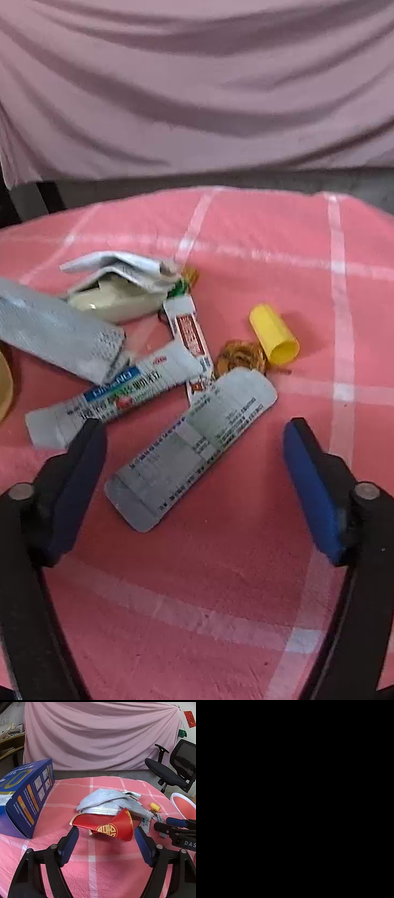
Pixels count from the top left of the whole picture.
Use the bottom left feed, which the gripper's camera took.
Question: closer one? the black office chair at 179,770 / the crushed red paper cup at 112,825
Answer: the crushed red paper cup

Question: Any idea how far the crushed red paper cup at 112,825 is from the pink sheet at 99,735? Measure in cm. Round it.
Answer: 94 cm

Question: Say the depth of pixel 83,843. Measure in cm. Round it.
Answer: 13 cm

